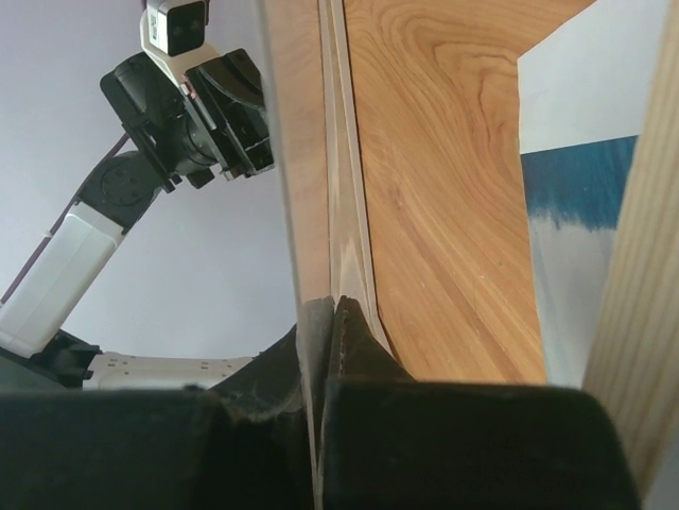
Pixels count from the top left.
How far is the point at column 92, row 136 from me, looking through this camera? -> 65.7 cm.
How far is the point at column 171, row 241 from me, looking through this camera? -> 78.0 cm.
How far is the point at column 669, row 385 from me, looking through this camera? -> 5.0 cm.
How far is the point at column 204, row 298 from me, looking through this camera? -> 85.3 cm.
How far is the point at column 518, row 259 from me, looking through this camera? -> 15.6 cm.
